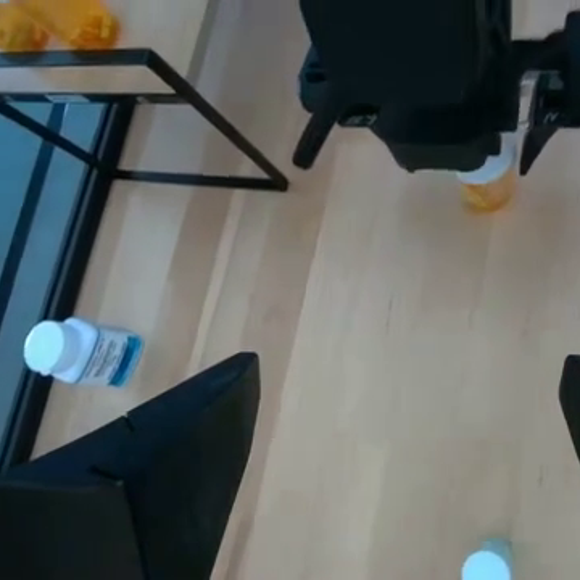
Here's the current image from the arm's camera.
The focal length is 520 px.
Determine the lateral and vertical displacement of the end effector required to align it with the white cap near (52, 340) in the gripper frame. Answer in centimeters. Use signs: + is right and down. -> (-25.1, 11.5)
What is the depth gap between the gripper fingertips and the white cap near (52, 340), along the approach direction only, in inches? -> 10.5
